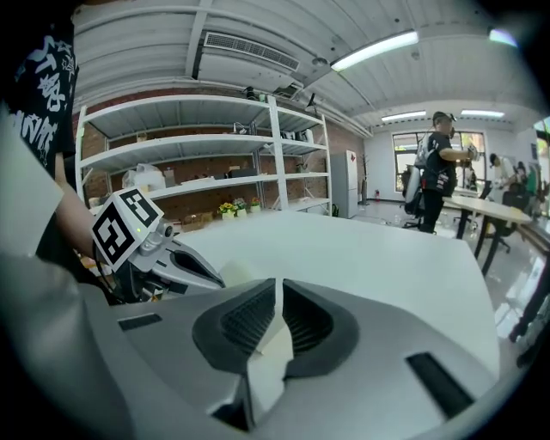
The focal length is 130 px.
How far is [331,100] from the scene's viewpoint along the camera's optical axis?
2.43 meters

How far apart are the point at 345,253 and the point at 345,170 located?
9.198 ft

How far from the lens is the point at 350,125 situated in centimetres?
306.0

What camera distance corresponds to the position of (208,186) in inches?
41.69

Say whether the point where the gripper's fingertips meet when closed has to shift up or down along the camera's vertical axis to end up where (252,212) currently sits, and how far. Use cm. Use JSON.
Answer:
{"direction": "up", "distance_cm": 11.9}

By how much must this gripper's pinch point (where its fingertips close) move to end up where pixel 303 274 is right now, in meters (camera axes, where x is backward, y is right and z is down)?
(-0.128, 0.060, 0.056)

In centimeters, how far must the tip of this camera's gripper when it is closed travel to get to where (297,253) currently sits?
22.1

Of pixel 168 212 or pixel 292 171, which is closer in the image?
pixel 168 212

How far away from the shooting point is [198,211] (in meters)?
1.61

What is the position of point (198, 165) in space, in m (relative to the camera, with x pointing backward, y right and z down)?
(-1.523, -1.043, -0.701)

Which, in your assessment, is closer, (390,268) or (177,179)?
(390,268)

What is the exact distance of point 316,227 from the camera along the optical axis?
466mm

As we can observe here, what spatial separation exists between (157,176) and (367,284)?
148.4cm

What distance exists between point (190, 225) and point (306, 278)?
127.0cm

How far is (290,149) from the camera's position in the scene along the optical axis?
181.9cm

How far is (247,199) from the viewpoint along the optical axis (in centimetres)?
197.6

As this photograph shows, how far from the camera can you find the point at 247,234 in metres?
0.49

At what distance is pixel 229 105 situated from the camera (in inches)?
43.30

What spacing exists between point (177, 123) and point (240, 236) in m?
1.81

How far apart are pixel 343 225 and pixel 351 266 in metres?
0.24

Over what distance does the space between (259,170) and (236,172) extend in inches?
31.89

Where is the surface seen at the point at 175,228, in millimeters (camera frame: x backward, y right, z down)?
(-1207, -1088, 113)

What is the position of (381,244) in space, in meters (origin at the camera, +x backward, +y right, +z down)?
(-0.278, 0.273, 0.069)

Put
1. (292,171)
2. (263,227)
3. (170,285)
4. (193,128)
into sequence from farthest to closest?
(292,171) > (193,128) > (263,227) > (170,285)

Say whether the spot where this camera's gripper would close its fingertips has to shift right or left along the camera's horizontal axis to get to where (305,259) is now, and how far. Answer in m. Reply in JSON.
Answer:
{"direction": "right", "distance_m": 0.074}

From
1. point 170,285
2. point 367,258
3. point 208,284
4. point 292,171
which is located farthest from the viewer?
point 292,171
